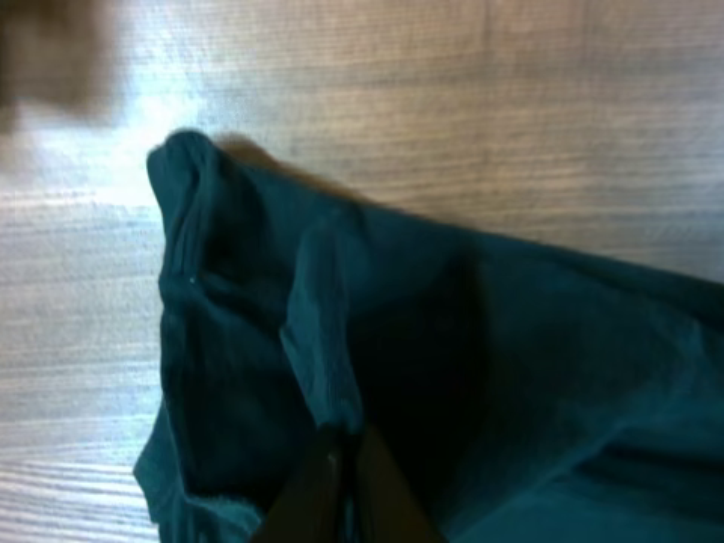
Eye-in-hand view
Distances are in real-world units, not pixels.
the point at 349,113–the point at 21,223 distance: 15.1 centimeters
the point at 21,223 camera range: 21.1 centimeters
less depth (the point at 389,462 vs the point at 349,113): the point at 389,462
